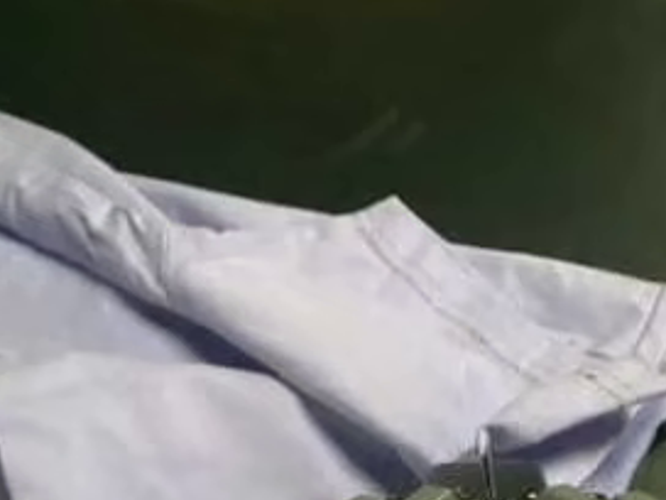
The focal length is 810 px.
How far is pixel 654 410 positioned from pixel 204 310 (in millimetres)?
155

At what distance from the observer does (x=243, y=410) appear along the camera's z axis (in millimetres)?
265

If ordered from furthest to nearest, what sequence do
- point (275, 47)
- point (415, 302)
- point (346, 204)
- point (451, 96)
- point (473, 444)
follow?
1. point (275, 47)
2. point (451, 96)
3. point (346, 204)
4. point (415, 302)
5. point (473, 444)

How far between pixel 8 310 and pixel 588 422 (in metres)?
0.207

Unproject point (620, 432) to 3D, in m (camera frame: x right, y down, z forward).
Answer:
(0.093, 0.059, 0.248)

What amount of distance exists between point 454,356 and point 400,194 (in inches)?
4.80

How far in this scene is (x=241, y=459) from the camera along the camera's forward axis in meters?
0.259

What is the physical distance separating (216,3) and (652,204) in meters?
0.301

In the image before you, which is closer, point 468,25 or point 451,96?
point 451,96

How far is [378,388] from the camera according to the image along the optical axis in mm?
258

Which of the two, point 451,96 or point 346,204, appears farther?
point 451,96

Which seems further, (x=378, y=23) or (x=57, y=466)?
(x=378, y=23)

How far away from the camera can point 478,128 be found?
400mm

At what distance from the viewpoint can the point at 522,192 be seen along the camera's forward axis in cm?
36.3

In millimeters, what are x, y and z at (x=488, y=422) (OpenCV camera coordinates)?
(49, 54, 248)

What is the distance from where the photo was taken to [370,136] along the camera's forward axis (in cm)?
40.4

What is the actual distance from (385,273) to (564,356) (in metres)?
0.069

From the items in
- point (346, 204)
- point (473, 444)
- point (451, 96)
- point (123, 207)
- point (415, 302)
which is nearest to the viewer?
point (473, 444)

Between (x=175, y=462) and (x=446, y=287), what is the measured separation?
0.349 feet

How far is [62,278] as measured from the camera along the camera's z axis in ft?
1.017

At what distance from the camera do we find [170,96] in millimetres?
444

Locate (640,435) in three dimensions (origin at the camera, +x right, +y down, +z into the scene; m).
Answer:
(0.100, 0.060, 0.250)

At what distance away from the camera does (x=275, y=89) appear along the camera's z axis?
0.440m
